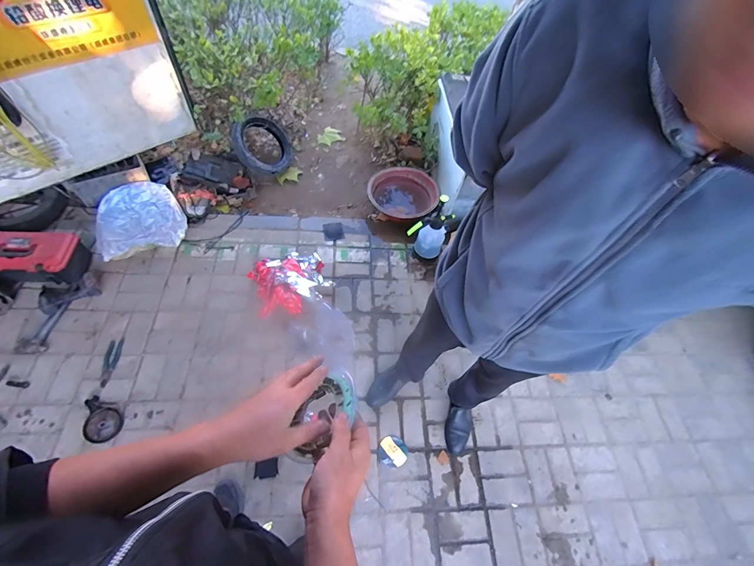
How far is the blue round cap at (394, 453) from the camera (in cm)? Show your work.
Edge pixels: (392, 435), (392, 466)
Real span ~ 12.3 cm
Apparent span = 466 - 435 = 31 px
Focal length ~ 330 px
Depth = focal length * real span / apparent span = 330 * 12.3 / 31 = 130.9 cm
